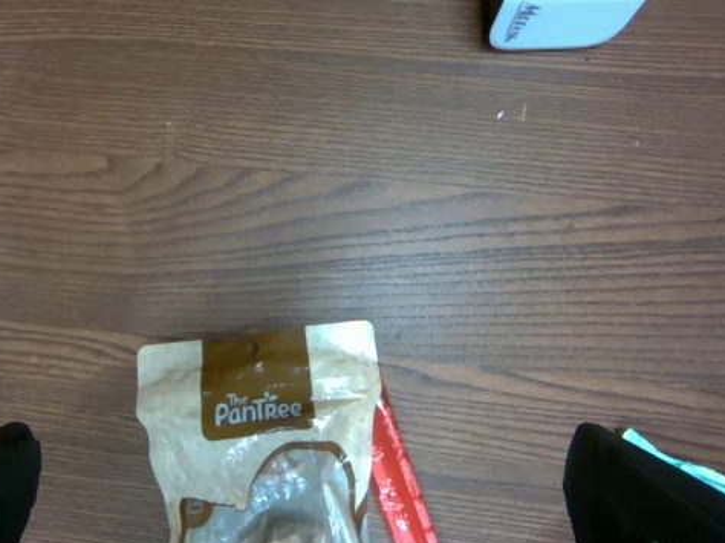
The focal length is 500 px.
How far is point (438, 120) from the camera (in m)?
0.349
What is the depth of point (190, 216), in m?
0.345
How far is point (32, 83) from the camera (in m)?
0.359
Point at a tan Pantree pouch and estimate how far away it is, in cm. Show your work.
Position in the image: (257, 399)
Opposite edges: (149, 435), (370, 435)
Size in pixels = 370 − 149 = 221 px
Real size ≈ 14.2 cm
Depth = focal length × real size / size in pixels = 500 × 14.2 / 221 = 32.1 cm
